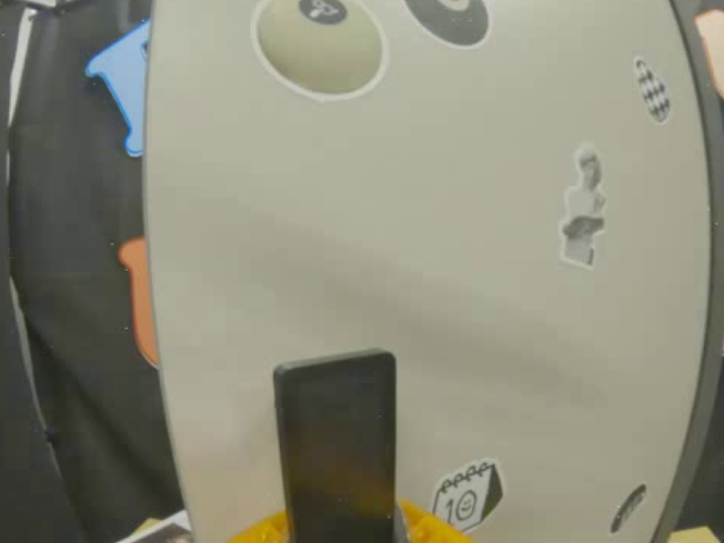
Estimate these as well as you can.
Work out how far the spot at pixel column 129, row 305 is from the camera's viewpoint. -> ~90.3 centimetres
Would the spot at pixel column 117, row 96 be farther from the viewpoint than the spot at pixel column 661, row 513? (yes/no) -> Yes
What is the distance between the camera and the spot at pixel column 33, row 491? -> ~81.8 centimetres
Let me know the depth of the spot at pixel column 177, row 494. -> ~88.0 centimetres
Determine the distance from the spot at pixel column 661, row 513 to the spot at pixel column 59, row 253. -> ~109.4 centimetres
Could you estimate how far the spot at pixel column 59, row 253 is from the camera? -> ~91.0 centimetres
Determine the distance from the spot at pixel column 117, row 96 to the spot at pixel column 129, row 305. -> ~51.6 centimetres
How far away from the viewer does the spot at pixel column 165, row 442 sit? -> ~88.2 centimetres
